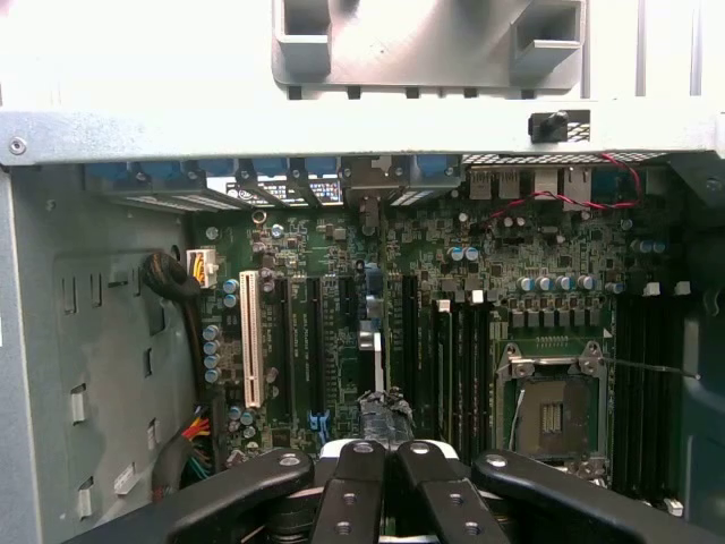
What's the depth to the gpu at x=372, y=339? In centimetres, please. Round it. 23 cm.
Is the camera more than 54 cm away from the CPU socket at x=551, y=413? No.
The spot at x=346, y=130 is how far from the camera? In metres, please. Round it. 0.14 m.
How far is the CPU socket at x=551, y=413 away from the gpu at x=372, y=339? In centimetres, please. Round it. 15 cm.
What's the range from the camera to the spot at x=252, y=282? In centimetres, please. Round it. 28 cm.
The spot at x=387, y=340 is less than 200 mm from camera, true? No.
